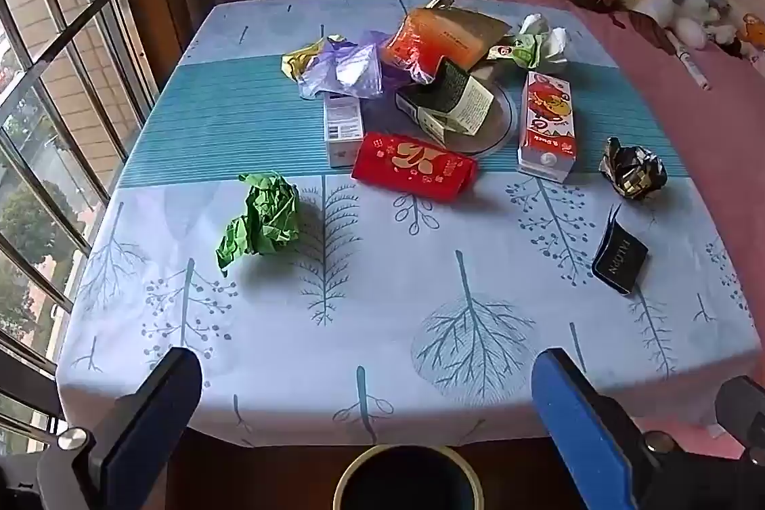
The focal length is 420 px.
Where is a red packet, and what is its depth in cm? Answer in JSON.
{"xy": [412, 166], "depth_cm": 34.0}
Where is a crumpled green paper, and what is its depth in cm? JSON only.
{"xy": [265, 216], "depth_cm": 31.7}
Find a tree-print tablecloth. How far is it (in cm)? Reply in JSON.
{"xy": [431, 321], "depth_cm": 30.3}
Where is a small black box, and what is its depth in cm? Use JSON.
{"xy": [621, 259], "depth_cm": 31.8}
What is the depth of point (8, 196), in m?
0.442
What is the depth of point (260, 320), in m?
0.304
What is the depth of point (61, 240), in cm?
58.5
